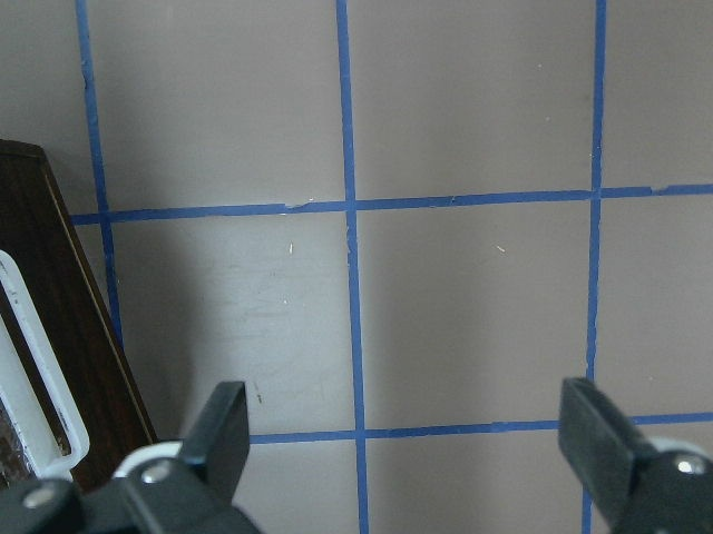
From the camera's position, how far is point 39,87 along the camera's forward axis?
0.481 metres

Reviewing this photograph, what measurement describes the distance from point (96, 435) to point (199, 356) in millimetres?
116

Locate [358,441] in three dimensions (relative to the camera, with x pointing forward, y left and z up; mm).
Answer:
(540, 8, -183)

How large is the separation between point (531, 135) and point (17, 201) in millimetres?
458

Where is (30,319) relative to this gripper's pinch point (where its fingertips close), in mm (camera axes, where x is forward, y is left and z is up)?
(191, 237, 2)

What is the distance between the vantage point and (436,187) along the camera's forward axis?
500 millimetres

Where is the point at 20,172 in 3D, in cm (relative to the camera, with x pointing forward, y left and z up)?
(44.8, 29.7, 7.9)

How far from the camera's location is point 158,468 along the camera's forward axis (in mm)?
99

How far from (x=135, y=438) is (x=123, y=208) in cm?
21.9

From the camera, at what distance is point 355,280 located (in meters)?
0.514

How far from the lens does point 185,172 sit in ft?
1.625

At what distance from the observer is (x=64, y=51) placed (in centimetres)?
47.6

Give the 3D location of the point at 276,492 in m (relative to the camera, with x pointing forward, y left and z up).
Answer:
(0.547, 0.093, -0.239)

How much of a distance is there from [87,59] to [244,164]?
170 millimetres

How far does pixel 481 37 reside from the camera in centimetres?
47.9

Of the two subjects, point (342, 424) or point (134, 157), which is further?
point (342, 424)

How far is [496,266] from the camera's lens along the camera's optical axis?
20.20 inches

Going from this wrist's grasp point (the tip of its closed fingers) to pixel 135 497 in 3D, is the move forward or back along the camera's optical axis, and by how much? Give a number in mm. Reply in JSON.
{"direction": "back", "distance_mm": 68}

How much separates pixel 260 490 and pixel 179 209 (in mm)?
301

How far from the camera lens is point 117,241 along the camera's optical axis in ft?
1.654

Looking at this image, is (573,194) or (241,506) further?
(241,506)

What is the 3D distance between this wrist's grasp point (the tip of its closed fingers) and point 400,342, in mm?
367

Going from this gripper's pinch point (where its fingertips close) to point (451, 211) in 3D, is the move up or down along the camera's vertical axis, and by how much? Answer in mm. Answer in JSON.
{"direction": "up", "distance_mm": 90}

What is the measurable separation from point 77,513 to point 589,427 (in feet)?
0.363
